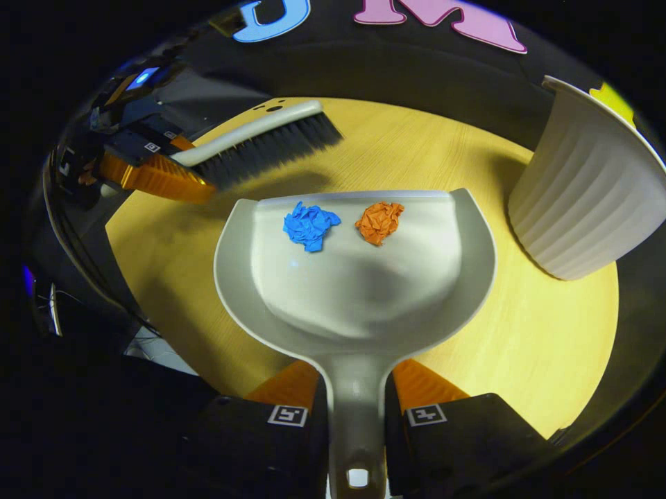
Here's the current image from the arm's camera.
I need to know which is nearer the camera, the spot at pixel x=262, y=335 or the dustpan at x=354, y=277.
the spot at pixel x=262, y=335
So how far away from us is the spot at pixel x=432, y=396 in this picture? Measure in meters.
0.070m
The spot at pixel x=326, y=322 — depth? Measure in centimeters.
15.1cm
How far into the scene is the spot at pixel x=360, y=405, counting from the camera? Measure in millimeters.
80mm
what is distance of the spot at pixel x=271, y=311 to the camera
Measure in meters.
0.160m
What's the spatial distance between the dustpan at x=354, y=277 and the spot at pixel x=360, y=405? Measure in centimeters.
10.5cm
